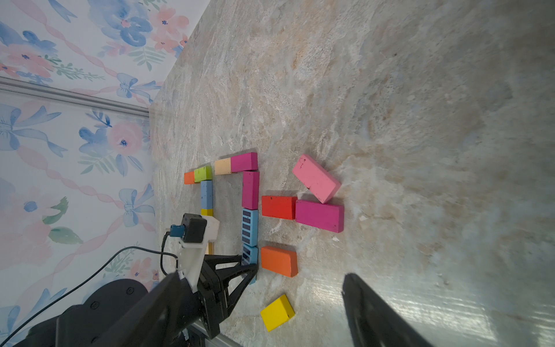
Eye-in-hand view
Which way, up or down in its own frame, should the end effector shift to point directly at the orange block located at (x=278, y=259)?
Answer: Down.
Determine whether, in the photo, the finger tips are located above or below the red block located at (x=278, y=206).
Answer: Below.
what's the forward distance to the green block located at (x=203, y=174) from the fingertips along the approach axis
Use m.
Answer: ~0.343 metres.
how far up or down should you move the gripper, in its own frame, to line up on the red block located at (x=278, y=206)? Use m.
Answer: 0.083 metres down.
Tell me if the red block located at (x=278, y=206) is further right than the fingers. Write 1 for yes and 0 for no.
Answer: 1
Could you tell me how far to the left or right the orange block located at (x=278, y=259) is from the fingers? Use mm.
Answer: 18 millimetres right.
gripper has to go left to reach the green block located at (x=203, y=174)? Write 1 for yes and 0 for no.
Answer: 1
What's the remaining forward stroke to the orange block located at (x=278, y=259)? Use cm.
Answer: ~14.4 centimetres.
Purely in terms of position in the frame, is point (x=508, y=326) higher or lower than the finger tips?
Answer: Lower.
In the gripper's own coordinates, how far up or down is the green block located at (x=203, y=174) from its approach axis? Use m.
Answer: 0.116 metres down.
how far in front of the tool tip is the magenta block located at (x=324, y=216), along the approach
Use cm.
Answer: ~13.0 centimetres.
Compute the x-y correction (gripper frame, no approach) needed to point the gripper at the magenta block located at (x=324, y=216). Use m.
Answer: 0.071 metres right, 0.062 metres down.
